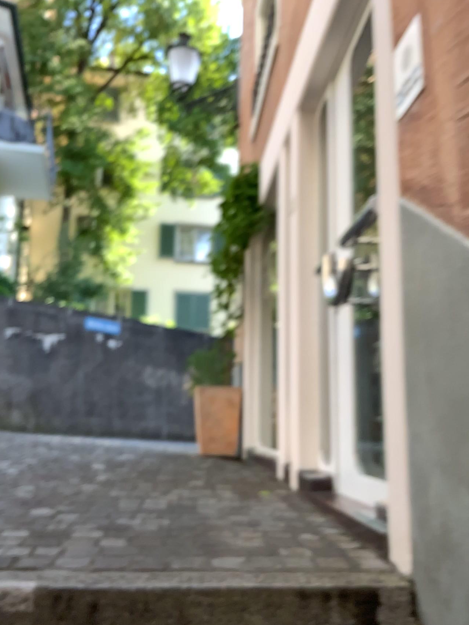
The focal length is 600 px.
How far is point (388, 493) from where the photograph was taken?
1.62 meters

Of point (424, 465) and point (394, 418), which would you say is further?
point (394, 418)

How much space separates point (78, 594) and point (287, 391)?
1.92m

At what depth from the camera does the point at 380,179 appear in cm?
181

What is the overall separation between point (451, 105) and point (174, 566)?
130 cm

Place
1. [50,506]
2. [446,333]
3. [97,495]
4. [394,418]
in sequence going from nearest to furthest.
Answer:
[446,333] → [394,418] → [50,506] → [97,495]

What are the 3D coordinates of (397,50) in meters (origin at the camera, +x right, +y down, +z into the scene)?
(0.47, -0.75, 1.73)

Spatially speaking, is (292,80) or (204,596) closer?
(204,596)

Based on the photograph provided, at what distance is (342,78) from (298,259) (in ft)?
3.09

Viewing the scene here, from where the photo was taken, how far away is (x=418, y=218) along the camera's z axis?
4.93 ft

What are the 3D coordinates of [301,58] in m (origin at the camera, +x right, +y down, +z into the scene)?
(0.34, -1.30, 3.11)

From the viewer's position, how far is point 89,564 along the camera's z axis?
154cm

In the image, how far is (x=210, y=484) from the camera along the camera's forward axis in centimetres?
295

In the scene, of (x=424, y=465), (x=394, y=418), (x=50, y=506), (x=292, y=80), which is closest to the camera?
(x=424, y=465)

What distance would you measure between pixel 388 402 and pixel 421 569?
1.44 feet

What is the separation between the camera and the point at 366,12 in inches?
93.8

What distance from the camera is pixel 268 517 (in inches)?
83.9

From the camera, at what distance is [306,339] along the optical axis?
308 cm

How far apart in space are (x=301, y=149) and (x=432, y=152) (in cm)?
192

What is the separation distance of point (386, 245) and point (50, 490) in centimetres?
183

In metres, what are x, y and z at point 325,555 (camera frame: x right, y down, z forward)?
(0.25, 0.68, 1.65)

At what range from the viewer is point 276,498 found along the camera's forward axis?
100 inches
